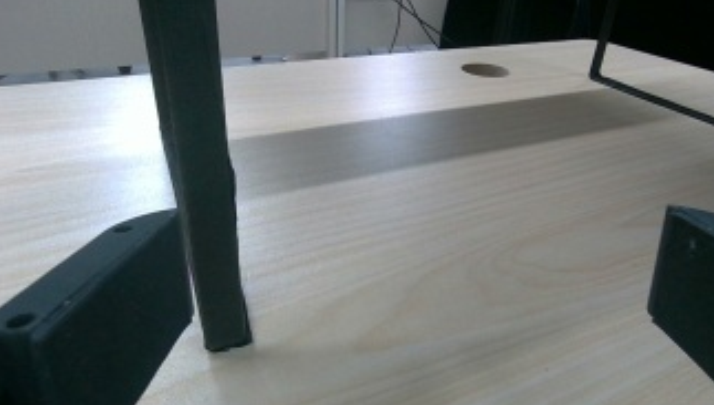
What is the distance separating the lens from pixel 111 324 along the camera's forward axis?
7.1cm

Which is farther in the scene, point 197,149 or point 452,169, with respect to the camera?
point 452,169

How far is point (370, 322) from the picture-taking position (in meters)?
0.233

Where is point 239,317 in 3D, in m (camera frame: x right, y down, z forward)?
(-0.051, 0.050, 0.213)

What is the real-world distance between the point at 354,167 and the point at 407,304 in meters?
0.154

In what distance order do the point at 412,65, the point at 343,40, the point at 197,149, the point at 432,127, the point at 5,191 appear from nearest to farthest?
the point at 197,149
the point at 5,191
the point at 432,127
the point at 412,65
the point at 343,40

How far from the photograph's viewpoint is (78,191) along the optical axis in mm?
324

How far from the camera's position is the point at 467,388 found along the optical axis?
202mm

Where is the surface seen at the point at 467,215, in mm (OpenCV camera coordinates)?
(75, 9, 321)

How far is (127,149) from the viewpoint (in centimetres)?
38.1

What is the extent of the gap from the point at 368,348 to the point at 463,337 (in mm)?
46

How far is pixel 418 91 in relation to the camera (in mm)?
542

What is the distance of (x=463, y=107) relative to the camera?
0.505m

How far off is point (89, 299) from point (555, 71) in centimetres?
68.9

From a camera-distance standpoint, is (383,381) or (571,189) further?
(571,189)

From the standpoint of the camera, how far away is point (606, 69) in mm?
664

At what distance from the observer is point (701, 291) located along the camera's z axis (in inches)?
3.20

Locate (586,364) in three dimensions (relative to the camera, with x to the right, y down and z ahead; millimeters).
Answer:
(105, 73, 216)

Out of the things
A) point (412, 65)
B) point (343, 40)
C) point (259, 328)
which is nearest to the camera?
point (259, 328)

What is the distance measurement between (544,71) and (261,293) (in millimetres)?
552

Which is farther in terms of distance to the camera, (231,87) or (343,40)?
(343,40)

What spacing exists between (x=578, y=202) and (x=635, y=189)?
6.1 cm

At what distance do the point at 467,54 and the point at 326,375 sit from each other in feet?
1.991
